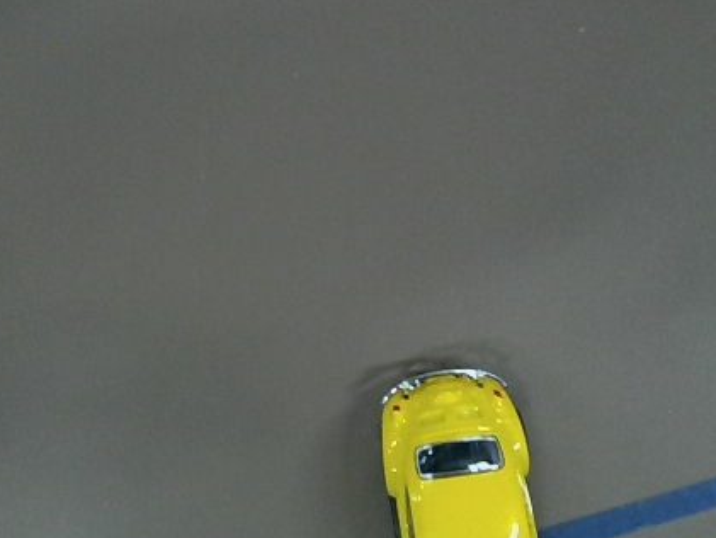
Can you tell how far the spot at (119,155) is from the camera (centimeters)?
approximately 27.0 cm
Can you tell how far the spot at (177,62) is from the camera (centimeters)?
approximately 26.9 cm
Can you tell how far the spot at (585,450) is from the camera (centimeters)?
approximately 26.8 cm
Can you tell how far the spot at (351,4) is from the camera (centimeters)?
approximately 26.7 cm
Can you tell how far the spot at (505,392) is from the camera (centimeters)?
approximately 25.7 cm
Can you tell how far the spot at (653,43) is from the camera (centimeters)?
approximately 26.4 cm
